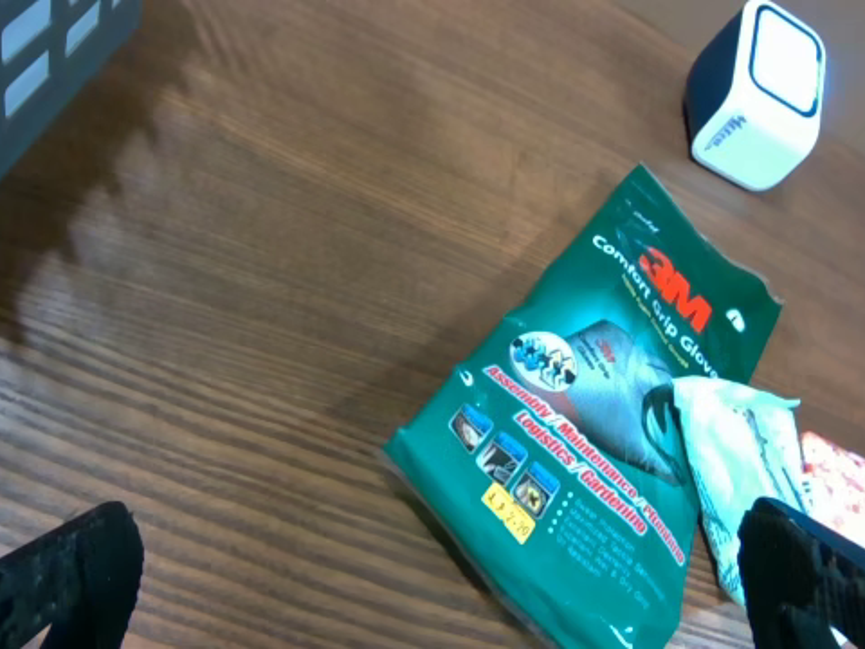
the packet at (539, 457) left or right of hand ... Right
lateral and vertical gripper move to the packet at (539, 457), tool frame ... Right 2 inches; down 3 inches
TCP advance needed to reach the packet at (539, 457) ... 5 inches
